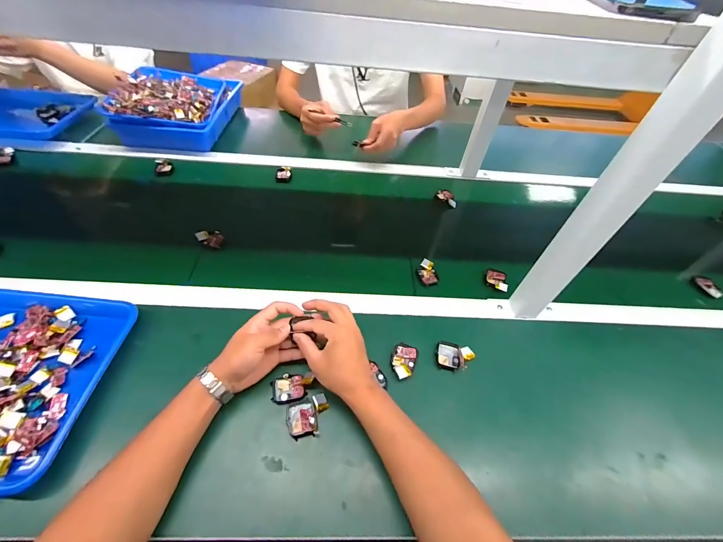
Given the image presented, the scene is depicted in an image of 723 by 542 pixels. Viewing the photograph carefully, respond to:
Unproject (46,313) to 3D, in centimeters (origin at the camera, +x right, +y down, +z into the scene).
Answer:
(-46.3, 6.3, 46.9)

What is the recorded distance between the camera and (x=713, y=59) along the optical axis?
11.03 inches

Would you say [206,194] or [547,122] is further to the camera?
[547,122]

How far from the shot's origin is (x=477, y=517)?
31.8cm

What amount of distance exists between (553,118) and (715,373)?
223.0cm

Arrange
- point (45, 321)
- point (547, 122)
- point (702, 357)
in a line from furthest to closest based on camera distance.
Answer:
point (547, 122)
point (702, 357)
point (45, 321)

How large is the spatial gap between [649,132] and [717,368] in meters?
0.441

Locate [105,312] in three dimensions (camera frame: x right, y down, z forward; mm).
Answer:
(-407, 67, 506)

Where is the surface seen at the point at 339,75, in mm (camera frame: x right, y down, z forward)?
(-69, -610, 994)

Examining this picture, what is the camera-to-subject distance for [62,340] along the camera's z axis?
45.7 cm

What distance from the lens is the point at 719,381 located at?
0.482m

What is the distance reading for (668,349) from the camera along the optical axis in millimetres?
539

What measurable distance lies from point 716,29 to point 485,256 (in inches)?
28.05

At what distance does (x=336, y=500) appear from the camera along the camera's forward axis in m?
0.383

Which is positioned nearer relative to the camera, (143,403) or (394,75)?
(143,403)

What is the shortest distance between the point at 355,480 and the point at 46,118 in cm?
110.3

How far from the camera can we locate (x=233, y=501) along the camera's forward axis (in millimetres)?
368

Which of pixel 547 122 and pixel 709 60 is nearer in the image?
pixel 709 60

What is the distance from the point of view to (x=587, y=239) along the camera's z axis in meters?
0.424

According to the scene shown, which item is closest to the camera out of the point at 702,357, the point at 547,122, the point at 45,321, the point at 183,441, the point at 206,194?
the point at 183,441

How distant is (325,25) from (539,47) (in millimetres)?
196

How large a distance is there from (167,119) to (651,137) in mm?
900

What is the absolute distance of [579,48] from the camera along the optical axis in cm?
29.1
